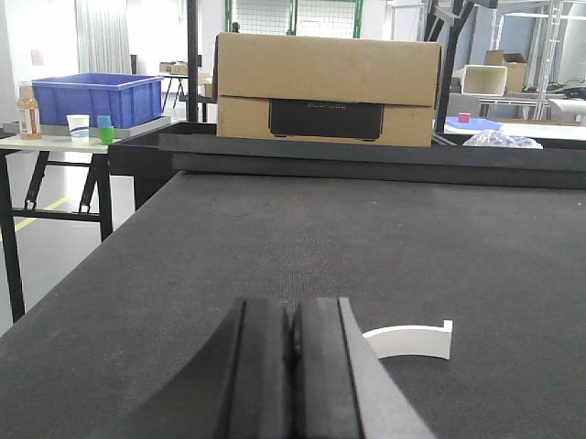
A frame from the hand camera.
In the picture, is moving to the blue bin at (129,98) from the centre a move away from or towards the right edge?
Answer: away from
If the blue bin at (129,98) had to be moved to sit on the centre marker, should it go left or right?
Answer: right
